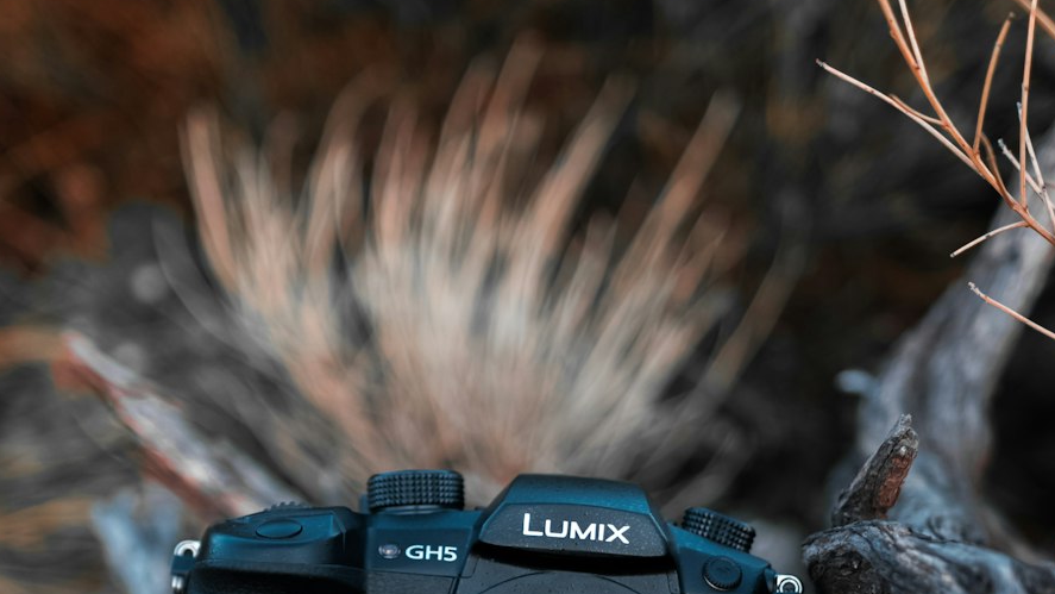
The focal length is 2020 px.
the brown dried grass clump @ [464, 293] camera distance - 69.2 cm
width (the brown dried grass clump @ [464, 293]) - 17.9 cm
